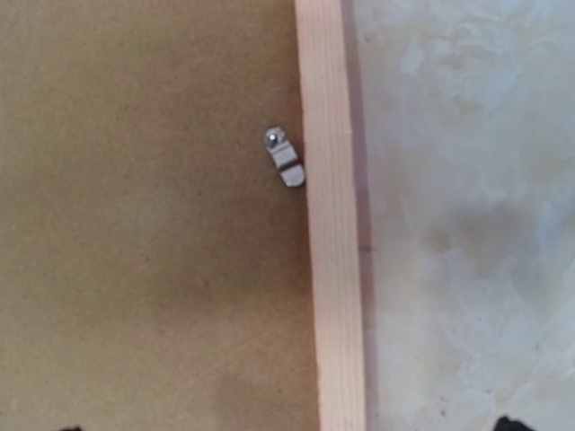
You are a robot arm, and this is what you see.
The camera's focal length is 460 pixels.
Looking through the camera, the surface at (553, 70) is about 16.4cm away.
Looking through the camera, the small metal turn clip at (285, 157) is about 15.6cm away.
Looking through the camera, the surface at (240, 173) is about 15.9cm away.
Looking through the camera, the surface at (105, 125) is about 16.2cm away.
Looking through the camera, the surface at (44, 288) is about 16.1cm away.
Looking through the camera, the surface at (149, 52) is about 16.3cm away.
